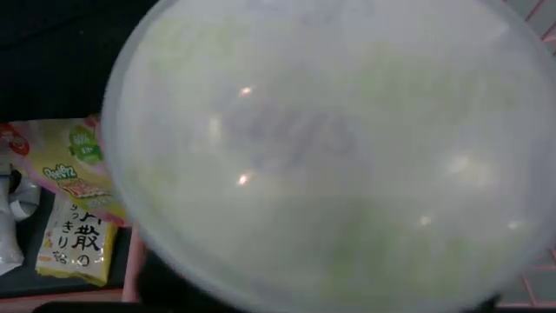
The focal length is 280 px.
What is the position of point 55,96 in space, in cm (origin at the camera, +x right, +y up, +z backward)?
(-36.4, 10.3, -46.8)

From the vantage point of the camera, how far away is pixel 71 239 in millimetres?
407

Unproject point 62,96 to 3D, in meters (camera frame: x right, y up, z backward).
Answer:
(-0.354, 0.102, -0.472)

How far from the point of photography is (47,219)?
1.542ft

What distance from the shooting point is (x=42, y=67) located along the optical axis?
411 millimetres

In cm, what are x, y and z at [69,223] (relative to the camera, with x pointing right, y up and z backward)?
(-30.2, -9.5, -41.7)

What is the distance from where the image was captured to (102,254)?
396mm

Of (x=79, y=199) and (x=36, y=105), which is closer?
(x=79, y=199)

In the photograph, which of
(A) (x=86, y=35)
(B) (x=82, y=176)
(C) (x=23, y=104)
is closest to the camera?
(B) (x=82, y=176)

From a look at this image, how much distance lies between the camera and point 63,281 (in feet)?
1.354

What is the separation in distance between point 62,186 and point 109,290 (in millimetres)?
176

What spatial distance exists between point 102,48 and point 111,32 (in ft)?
0.110

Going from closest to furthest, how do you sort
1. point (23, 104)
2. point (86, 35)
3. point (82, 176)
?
point (82, 176)
point (86, 35)
point (23, 104)

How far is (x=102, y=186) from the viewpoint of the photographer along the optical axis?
0.869ft

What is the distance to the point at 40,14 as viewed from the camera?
338 millimetres

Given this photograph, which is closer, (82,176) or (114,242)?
(82,176)

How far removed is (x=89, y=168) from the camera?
0.247m

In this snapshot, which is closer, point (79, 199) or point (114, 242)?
point (79, 199)

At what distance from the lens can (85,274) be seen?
396mm

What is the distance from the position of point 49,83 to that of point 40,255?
10.20 inches

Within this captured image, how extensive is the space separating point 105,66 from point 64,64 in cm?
5.4

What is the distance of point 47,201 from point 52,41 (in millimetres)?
271

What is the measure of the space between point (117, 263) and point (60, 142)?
0.223 meters
